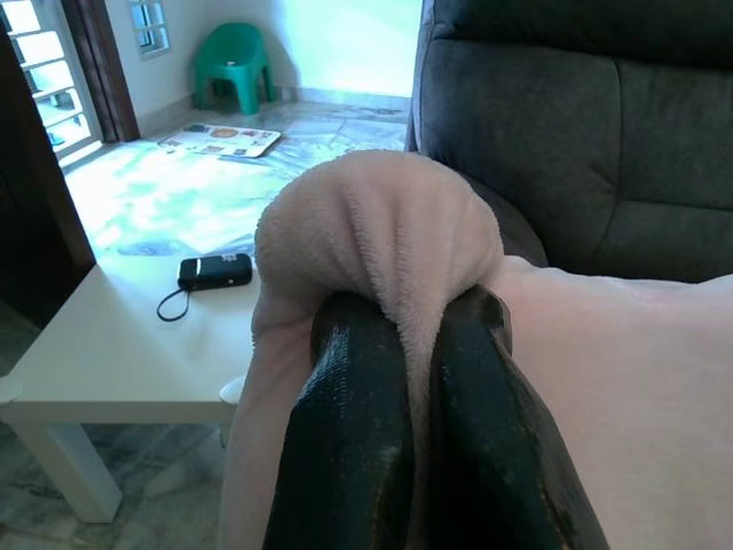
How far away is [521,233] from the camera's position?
654mm

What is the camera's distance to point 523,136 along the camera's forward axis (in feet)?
2.214

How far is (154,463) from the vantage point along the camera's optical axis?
912 millimetres

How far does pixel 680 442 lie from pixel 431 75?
71.8 centimetres

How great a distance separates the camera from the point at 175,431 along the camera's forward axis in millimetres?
972

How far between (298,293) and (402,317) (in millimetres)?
33

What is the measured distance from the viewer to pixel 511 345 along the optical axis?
0.091m

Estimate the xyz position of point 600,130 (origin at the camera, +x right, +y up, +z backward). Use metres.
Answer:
(0.335, 0.204, -0.664)

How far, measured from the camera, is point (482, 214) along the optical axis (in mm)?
98

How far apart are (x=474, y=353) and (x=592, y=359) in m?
0.050

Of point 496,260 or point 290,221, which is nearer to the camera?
point 290,221

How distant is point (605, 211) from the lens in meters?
0.690

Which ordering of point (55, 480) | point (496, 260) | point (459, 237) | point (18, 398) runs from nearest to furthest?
point (459, 237) → point (496, 260) → point (18, 398) → point (55, 480)

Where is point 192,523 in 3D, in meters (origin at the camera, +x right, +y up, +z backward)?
(-0.318, -0.457, -0.832)

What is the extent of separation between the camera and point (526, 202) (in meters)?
0.699

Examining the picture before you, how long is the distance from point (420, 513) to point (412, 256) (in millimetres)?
39

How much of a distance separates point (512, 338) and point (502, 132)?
64.5 centimetres

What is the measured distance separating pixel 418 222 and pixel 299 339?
0.140ft

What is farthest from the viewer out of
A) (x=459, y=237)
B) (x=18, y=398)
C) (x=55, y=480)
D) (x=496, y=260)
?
(x=55, y=480)

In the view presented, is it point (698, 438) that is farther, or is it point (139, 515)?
point (139, 515)

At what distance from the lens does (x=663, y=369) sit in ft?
0.335

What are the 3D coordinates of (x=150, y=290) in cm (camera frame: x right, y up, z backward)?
(-37.2, -3.3, -78.8)

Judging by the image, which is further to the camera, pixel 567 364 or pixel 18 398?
pixel 18 398
